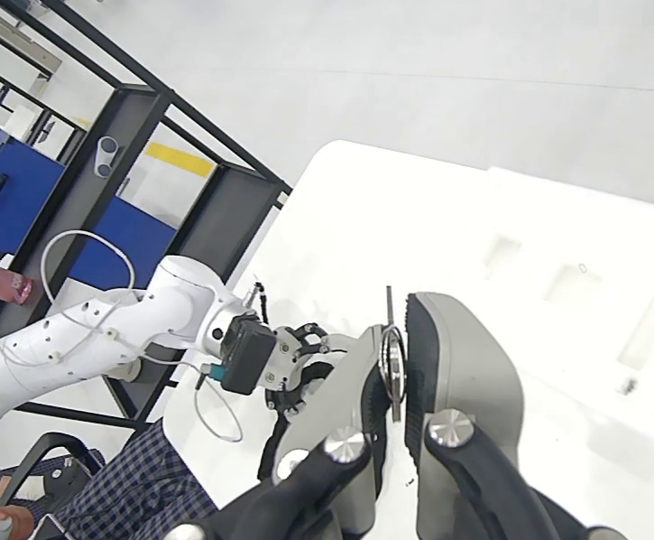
Input: Pixel (441, 153) or pixel (586, 181): which one is farther away from the camera?
Output: Pixel (441, 153).
Input: Determine the distance from pixel (189, 323) to pixel (203, 439). Roughly is fine.
Output: 267 mm.
Input: Can you tell me which is farther away, pixel (96, 274) or pixel (518, 522)?
Output: Pixel (96, 274).
